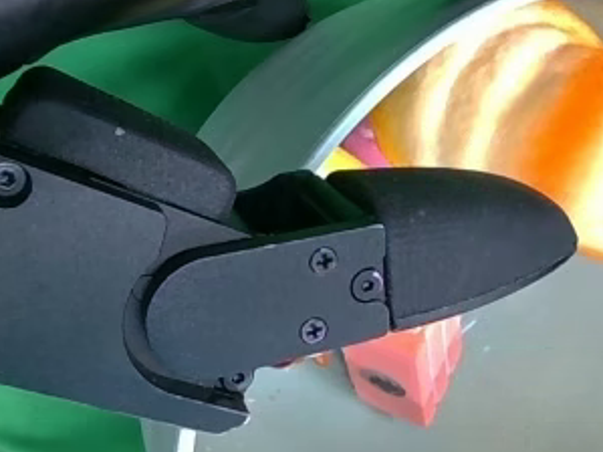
**What's the distance from my viewpoint to the point at column 124, row 400, in cm? Format: JSON**
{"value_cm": 9.5}

**Give me the direct distance from the point at column 259, row 295 to the point at column 218, row 190. Answer in cm. Format: JSON**
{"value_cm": 1.3}

**Which sits closer to the camera, the point at column 218, row 190 or the point at column 23, row 426, in this frame? Format: JSON**
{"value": "point at column 218, row 190"}

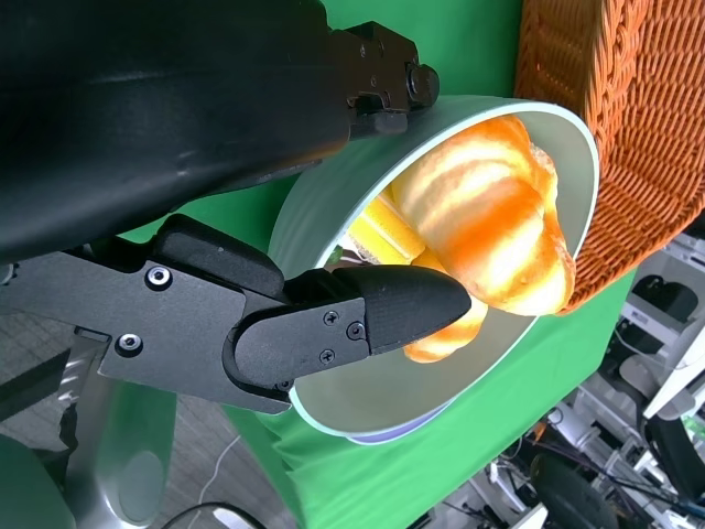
**What's the distance from my viewpoint to the point at column 506, row 46, in cm? Format: JSON**
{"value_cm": 27.3}

**Give me the direct distance from the point at column 673, row 312 to the point at column 651, row 367. Answer in cm. Format: JSON**
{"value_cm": 24.8}

**Which sits closer to the camera, the point at column 662, row 181 or the point at column 651, row 411, in this frame? Format: JSON**
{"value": "point at column 662, row 181"}

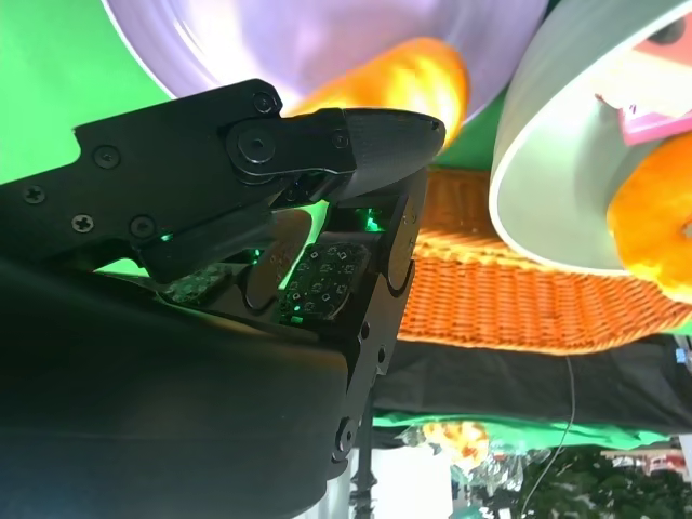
**What's the distance from my viewpoint to the point at column 470, row 17, in cm? Format: JSON**
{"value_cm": 20.8}

**Give me the direct distance from the point at column 470, row 17 to the point at column 587, row 106. Answer in cm. Format: JSON**
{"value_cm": 8.7}

**Which sits closer to the camera, the point at column 470, row 407 or the point at column 587, row 106, in this frame? Format: JSON**
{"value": "point at column 587, row 106"}

